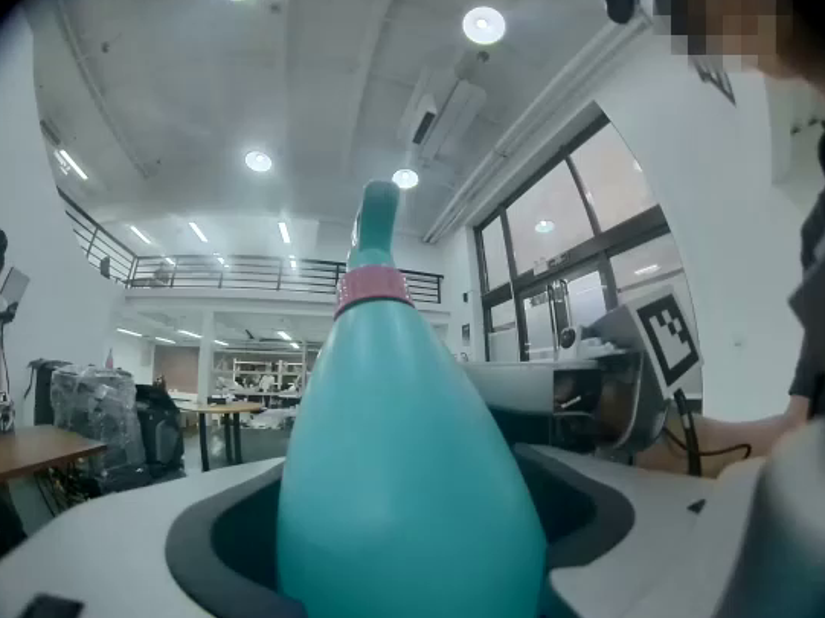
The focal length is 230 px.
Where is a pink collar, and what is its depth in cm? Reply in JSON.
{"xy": [372, 287], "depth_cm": 9.4}
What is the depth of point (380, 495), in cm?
4.8
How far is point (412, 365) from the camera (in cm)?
6.9
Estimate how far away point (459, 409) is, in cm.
6.2
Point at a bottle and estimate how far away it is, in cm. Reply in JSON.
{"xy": [401, 519], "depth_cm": 4.4}
